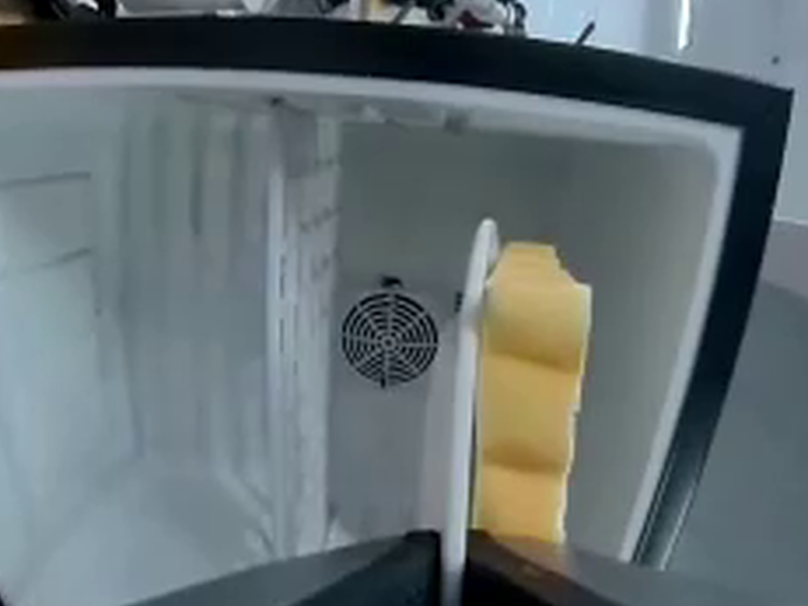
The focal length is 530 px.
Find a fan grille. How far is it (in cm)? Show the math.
Location: (393, 338)
Edge pixels: (390, 288), (390, 387)
Size in pixels = 387 - 288 = 99 px
True size ≈ 8.3 cm
Depth = focal length × true size / size in pixels = 530 × 8.3 / 99 = 44.4 cm
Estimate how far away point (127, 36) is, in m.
0.183
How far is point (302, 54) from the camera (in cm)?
18.5
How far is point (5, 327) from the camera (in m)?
0.288
